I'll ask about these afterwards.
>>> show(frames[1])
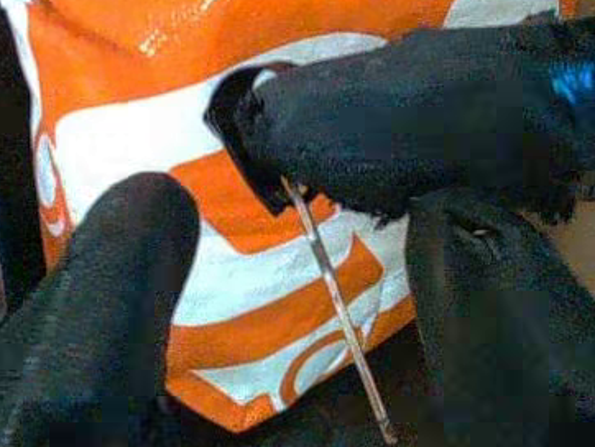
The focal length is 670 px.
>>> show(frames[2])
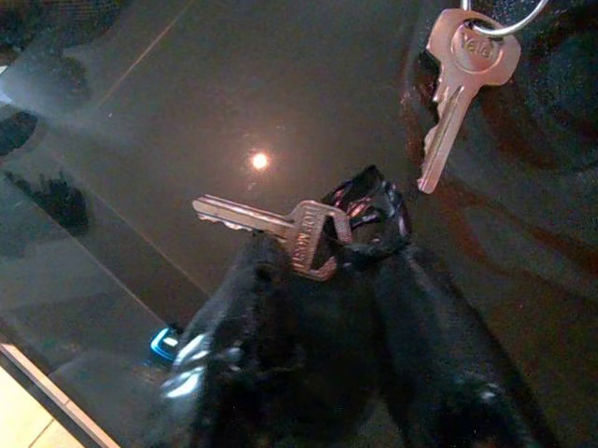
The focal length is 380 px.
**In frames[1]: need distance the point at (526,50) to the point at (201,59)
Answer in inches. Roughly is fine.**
7 in

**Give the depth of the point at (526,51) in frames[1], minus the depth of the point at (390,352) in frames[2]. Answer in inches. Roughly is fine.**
1 in

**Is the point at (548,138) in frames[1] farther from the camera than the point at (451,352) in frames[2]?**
yes

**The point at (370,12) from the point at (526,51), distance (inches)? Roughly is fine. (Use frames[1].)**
7 in

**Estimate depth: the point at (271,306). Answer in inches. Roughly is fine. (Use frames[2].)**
3 in

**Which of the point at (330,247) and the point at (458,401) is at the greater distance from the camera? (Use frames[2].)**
the point at (330,247)

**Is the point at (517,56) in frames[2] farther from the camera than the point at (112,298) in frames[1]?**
yes

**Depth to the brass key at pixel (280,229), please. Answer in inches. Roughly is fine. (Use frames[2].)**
4 in

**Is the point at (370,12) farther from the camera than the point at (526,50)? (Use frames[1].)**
yes

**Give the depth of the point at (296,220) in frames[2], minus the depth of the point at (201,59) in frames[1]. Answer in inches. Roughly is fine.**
-6 in

